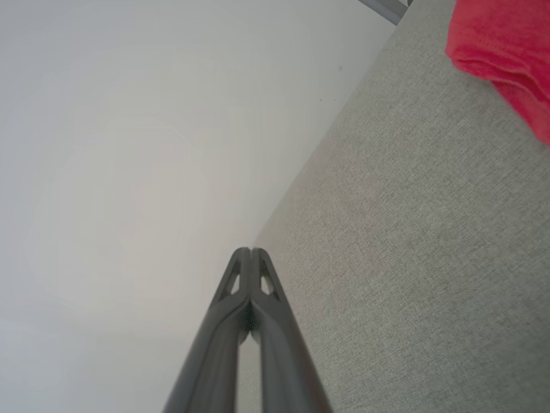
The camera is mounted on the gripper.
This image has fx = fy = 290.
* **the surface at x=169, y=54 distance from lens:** 0.468 m
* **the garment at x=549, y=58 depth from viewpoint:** 0.140 m
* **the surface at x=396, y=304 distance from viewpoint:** 0.197 m
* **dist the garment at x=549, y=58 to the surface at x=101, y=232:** 0.658 m
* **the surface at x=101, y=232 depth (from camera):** 0.573 m
